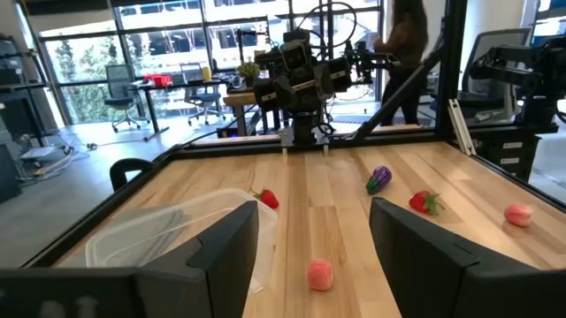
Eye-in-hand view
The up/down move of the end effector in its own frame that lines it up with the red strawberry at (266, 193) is 0.161m down.
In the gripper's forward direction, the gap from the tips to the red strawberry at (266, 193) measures 0.342m.
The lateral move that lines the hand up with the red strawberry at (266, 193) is 0.044m to the left.
